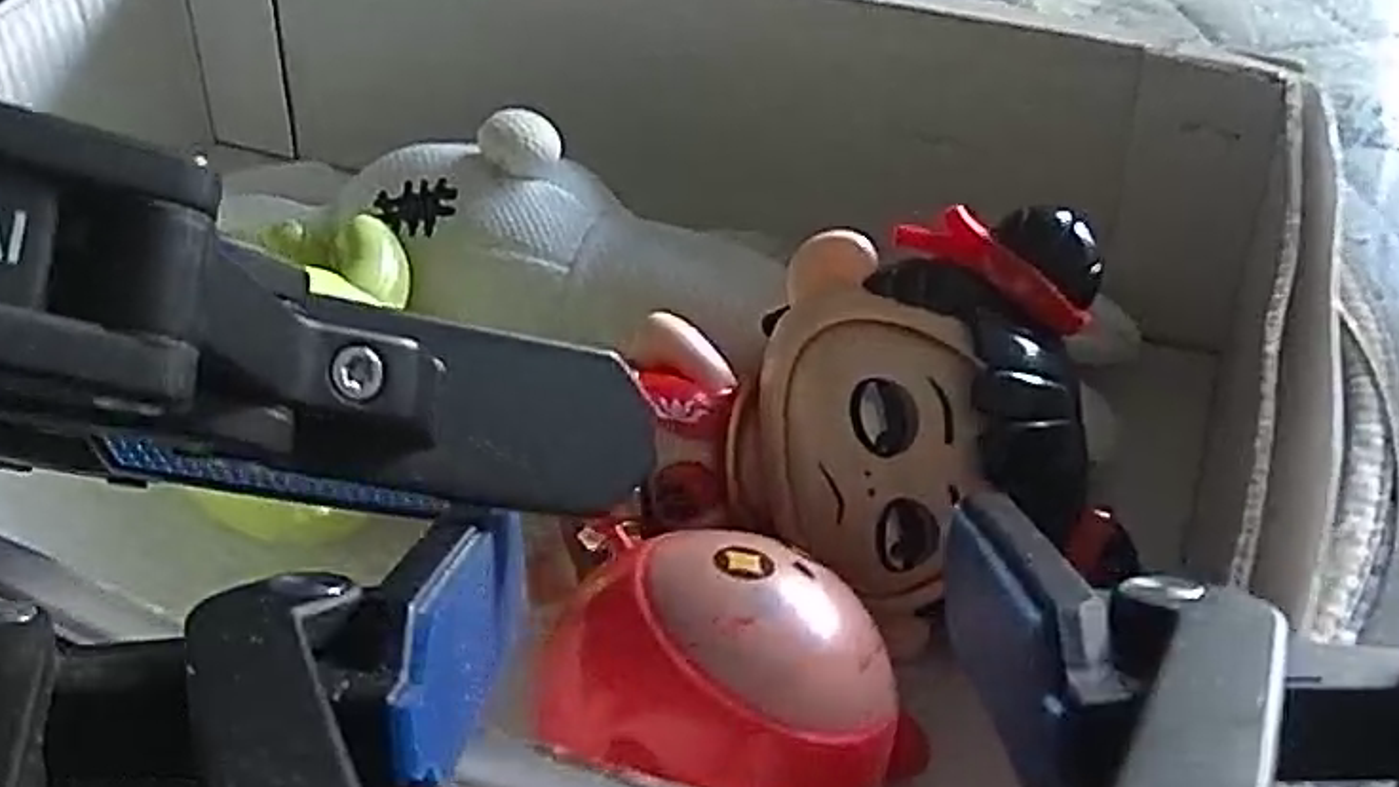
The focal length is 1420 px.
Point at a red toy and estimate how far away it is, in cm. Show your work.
Location: (715, 662)
Edge pixels: (562, 616), (900, 714)
Size in pixels = sqrt((900 - 562)**2 + (714 - 616)**2) = 352 px
Real size ~ 4.4 cm
Depth = focal length * real size / size in pixels = 1420 * 4.4 / 352 = 17.8 cm
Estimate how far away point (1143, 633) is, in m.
0.100
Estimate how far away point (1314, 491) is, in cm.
15.7
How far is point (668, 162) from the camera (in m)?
0.310
